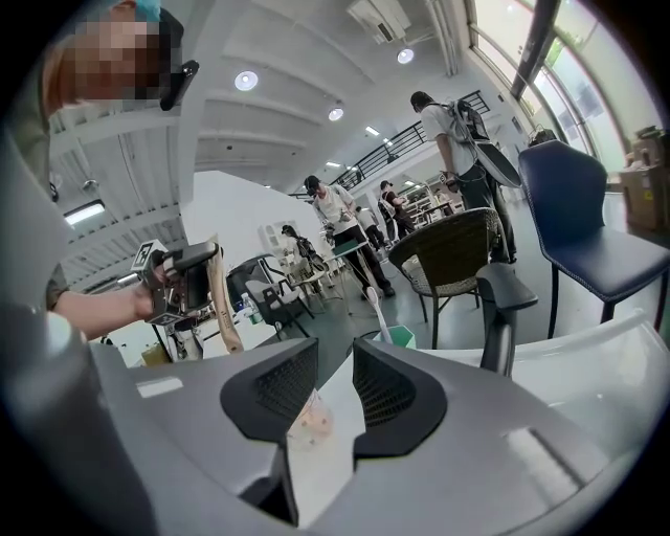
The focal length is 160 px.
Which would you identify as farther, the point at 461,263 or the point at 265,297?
the point at 265,297

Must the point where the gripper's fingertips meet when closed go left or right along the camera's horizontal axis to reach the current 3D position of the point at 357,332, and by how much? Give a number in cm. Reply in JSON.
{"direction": "right", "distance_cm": 18.5}

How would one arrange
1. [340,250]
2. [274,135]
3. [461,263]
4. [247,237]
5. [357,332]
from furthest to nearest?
[274,135] → [247,237] → [340,250] → [357,332] → [461,263]

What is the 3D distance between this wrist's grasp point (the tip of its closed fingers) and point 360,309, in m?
1.650

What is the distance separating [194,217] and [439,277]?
320.7 cm

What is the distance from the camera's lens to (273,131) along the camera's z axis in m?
4.487

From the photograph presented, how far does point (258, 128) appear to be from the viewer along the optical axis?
13.315 feet

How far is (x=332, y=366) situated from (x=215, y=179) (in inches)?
153.13

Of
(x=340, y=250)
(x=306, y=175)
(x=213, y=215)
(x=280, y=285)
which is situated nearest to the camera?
(x=340, y=250)

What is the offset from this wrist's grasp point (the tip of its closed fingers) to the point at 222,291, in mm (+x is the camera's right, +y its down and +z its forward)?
(-174, -7, 112)

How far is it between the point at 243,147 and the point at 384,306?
6.510m

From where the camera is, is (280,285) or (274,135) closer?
(280,285)

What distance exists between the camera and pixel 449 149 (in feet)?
2.958

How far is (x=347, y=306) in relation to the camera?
190.0 cm

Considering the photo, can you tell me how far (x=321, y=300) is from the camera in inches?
100.99

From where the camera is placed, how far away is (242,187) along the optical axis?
3083 millimetres

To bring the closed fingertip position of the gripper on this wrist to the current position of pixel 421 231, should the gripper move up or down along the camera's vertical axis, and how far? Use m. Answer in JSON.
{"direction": "up", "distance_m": 0.159}

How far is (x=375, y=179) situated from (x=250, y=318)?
18.509ft

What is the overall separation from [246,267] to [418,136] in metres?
6.029

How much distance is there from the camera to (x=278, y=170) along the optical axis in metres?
6.269

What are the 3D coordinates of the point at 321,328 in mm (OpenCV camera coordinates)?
(-153, 702, 1616)

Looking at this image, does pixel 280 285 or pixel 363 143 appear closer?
pixel 280 285

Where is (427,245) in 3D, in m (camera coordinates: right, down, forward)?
(0.327, -0.060, 0.523)

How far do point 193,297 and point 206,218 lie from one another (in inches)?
117.27

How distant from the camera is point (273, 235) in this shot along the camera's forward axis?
340.8 cm

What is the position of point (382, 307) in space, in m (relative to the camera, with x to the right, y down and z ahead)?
(0.455, 0.442, 1.497)

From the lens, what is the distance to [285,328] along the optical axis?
1978 mm
